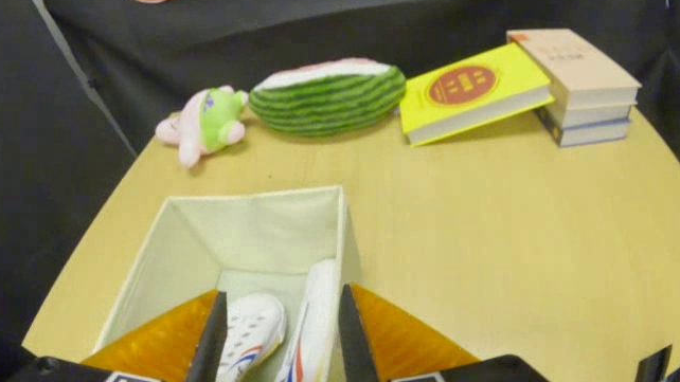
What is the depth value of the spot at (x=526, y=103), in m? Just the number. 0.512
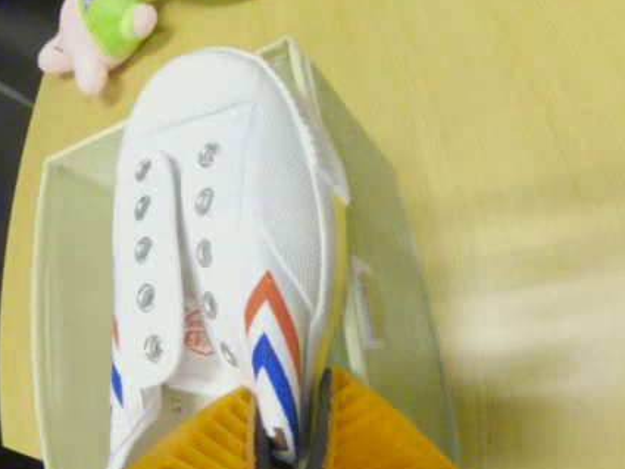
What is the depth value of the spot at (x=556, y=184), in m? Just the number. 0.325
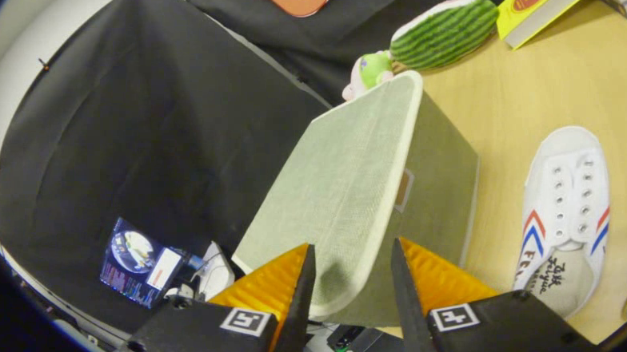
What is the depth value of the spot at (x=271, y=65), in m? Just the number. 1.166
